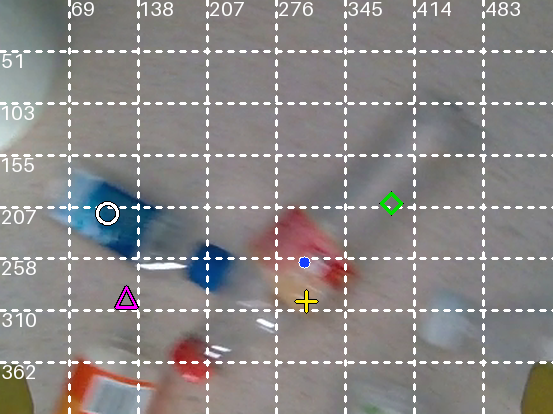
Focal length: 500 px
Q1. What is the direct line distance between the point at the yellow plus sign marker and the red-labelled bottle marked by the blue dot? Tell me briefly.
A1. 2.5 cm or so.

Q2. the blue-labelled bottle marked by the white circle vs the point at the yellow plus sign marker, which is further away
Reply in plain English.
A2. The blue-labelled bottle marked by the white circle, I'd say.

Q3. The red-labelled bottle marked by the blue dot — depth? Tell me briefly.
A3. 29.5 cm from the camera.

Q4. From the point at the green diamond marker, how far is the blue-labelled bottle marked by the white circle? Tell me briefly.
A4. Roughly 19.4 cm in a straight line.

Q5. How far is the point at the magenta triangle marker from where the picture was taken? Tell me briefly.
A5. 38.6 cm from the camera.

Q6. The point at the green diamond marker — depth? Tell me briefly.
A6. Around 30.5 cm.

